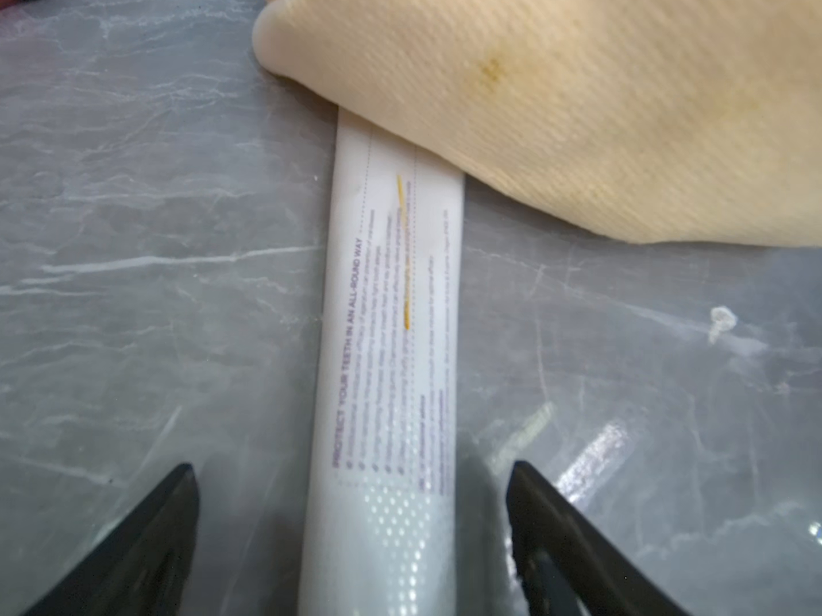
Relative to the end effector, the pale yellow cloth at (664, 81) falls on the right.
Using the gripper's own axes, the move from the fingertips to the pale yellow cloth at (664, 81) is 2.7 inches right, 3.3 inches up and 1.2 inches forward.
